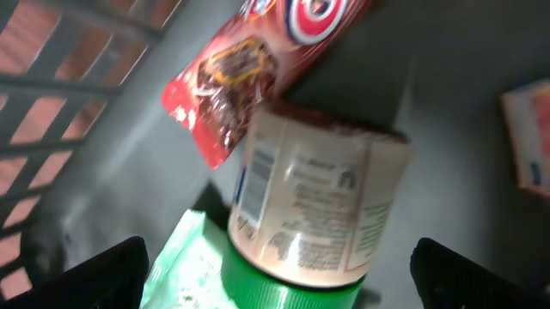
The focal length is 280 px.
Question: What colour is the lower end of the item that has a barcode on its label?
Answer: Bright green.

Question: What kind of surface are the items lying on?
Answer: They are lying on a smooth, dark grey surface.

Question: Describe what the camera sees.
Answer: A blurry close-up shows a few packaged goods lying on a dark grey surface, with a slatted grey side at the left. In the middle is a rounded container with a pale printed label, next to a shiny red wrapper and a light green item. Two dark gripper tips show at the bottom corners, and part of another item is at the right edge.

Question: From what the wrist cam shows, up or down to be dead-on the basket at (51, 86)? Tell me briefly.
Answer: I'd say up.

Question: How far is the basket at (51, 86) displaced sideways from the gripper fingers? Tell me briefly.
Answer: Should be 8.3 centimetres to the left.

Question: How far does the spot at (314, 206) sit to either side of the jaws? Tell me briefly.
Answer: About 1.3 centimetres to the right, I think.

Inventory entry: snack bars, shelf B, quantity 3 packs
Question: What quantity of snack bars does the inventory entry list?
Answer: The entry lists 3 packs of snack bars.

